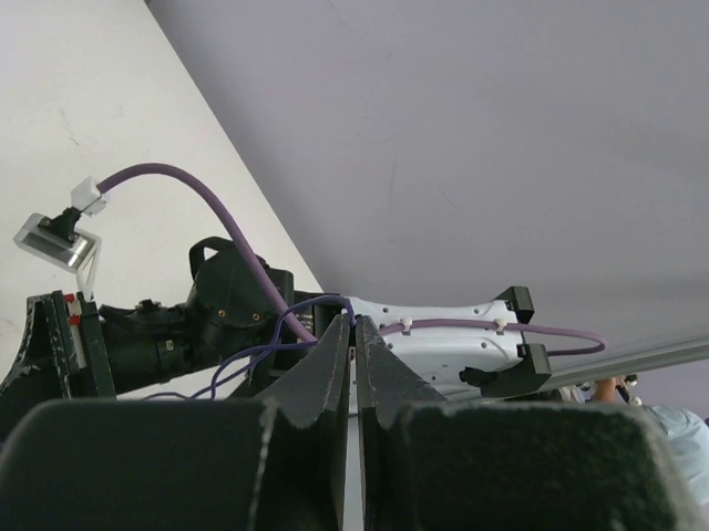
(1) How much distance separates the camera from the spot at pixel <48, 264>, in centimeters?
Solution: 50.5 centimeters
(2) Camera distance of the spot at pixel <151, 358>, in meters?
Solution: 0.304 meters
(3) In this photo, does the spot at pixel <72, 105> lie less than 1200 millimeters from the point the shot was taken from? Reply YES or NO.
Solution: YES
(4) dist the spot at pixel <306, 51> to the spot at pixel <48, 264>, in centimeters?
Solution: 54.1 centimeters
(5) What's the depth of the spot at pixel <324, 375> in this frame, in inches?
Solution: 3.6 inches
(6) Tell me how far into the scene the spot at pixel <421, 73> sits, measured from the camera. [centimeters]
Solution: 70.7 centimeters
